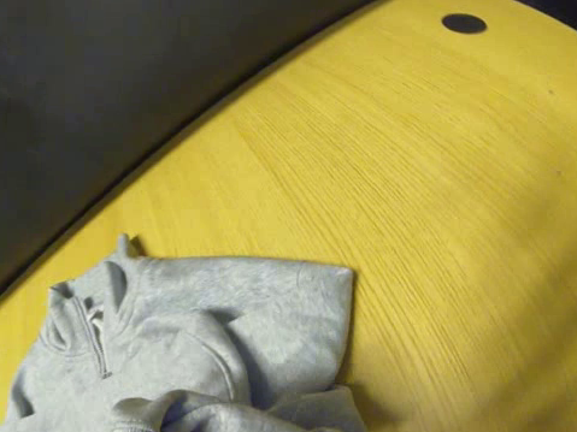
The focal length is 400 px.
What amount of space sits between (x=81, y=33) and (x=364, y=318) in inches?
14.71

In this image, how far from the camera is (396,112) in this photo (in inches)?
14.17

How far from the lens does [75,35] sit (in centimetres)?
30.0

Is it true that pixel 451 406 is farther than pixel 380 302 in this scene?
No

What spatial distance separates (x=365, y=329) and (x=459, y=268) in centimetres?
8.4

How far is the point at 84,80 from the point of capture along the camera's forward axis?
1.098 feet

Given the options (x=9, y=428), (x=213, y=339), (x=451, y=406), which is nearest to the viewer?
(x=451, y=406)

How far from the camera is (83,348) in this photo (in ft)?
1.15

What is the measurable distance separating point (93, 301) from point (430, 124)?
426mm

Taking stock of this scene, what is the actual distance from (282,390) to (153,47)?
0.37 m

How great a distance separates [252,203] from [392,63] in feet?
0.81

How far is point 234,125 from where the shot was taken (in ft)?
1.53

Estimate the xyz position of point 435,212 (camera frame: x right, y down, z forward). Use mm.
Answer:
(117, -8, 289)

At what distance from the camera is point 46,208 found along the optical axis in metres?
0.42

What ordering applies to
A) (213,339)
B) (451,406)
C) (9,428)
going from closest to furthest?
(451,406), (213,339), (9,428)

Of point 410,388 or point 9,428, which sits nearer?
point 410,388

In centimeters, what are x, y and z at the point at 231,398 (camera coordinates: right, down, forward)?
(-3.1, 13.5, 22.7)

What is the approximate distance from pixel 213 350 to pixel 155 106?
0.991 ft

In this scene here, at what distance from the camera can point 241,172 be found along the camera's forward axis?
0.41 meters

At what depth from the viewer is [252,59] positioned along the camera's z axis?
43.2 centimetres

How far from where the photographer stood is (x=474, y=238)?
0.26 meters

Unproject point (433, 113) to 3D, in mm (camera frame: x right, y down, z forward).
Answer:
(144, -111, 340)

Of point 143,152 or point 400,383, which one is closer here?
point 400,383
